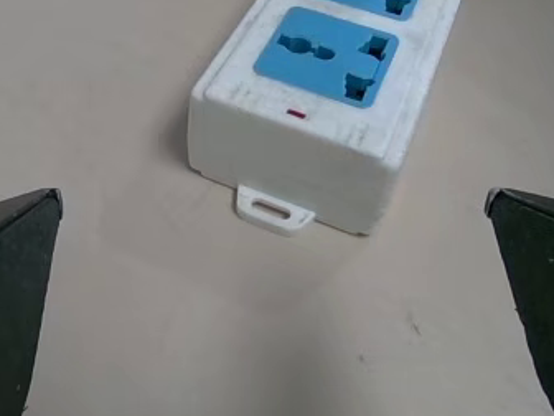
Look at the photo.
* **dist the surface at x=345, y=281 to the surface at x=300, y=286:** 1.3 centimeters
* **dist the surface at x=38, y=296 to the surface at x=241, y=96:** 9.5 centimeters
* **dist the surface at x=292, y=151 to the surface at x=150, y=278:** 5.1 centimeters
